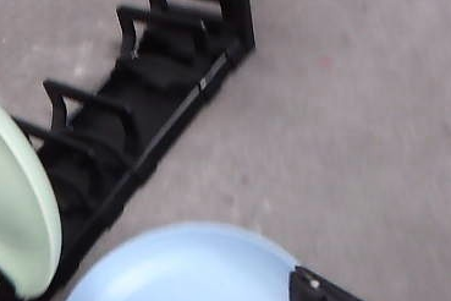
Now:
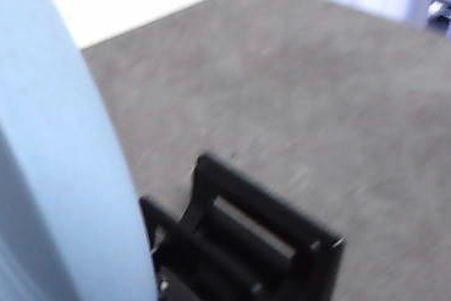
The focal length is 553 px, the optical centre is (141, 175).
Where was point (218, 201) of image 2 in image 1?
out of view
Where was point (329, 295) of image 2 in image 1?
[251, 25]
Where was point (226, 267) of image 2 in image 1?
[181, 21]
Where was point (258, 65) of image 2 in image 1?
out of view
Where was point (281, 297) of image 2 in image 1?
[222, 37]
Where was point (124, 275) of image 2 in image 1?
moved
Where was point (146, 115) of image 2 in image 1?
out of view
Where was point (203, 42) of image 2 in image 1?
out of view
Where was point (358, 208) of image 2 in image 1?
out of view
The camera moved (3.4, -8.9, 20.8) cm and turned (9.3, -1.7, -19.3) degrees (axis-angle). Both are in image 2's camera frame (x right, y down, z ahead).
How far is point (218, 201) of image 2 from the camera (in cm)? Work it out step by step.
Match in image 1: out of view, so can't triangulate
Estimated depth ~ 41.5 cm
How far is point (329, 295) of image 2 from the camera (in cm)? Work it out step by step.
Match in image 1: (251, 25)
Lens distortion: small
Corrected for the turn = (251, 25) rotated by (-9.3, 1.7, 19.3) degrees = (293, 162)
Parallax in y = 162 - 295 = -133 px
Pixels from centre = 162 - 175 = -13 px
Depth = (focal length * move down - pixels from centre * move ahead) / parallax = (553 * (-8.9) - (-13) * 20.8) / (-133) = (-4921.7 - (-270.4)) / (-133) = -4651.3 / (-133) = 35.0 cm
